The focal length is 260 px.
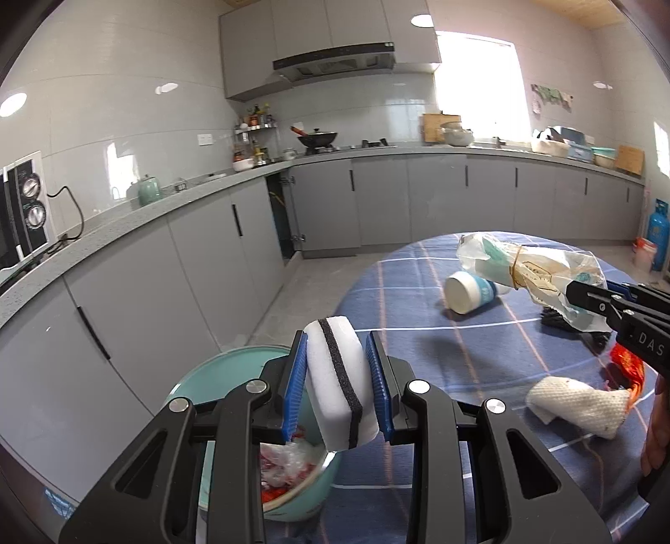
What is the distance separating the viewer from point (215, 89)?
5.018 ft

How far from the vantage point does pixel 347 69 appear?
1687 mm

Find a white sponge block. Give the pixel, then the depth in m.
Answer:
[337,379], 0.099 m

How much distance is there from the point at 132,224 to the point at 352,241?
5.155 feet

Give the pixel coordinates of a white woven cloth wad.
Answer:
[578,404]

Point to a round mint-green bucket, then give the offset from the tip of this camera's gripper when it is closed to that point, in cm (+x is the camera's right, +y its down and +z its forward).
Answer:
(235, 373), offset (-13.9, 10.2, 19.2)

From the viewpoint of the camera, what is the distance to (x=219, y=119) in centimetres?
167.0

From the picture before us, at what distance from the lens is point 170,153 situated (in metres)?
1.219

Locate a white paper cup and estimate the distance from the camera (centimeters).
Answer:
[469, 291], 28.3 centimeters

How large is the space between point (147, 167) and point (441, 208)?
6.307 feet

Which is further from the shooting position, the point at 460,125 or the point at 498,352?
the point at 460,125

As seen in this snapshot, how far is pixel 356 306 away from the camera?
0.345 metres

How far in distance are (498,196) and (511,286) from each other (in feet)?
6.045

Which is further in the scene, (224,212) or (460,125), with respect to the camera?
(460,125)

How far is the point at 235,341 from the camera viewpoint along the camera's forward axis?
102.4 centimetres

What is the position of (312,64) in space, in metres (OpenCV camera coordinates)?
(-0.179, -1.611, 1.481)

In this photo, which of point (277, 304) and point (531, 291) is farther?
point (277, 304)

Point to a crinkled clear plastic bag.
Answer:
[528, 264]

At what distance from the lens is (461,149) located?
4.822 ft

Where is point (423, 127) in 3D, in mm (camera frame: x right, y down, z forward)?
(756, -1273, 1862)

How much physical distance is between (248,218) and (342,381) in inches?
47.14

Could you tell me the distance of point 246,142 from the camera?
196.5cm

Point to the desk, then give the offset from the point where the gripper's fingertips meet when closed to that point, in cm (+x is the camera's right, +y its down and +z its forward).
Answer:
(419, 301), offset (11.5, 0.2, 20.9)
